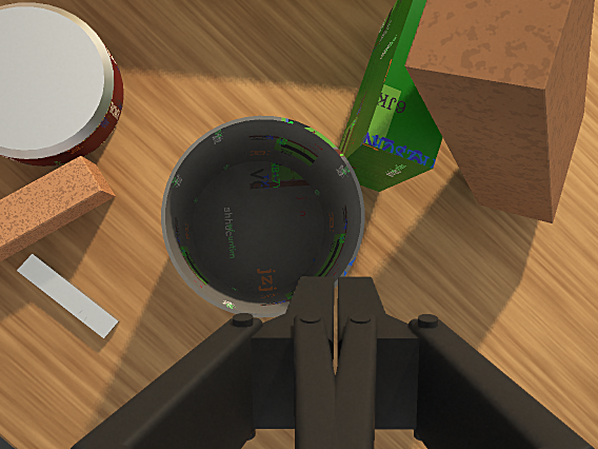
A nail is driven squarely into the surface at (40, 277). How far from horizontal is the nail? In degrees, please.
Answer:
90 degrees
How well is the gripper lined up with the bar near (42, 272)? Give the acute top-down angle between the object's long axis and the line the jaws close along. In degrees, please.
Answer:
39 degrees
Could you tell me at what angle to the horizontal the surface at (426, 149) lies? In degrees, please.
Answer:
0 degrees
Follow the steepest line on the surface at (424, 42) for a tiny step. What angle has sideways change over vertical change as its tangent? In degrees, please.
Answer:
59 degrees
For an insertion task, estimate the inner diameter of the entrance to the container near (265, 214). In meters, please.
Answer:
0.081 m
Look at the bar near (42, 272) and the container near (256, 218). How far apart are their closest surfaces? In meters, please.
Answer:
0.054 m
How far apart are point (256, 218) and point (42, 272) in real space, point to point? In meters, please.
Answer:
0.122 m
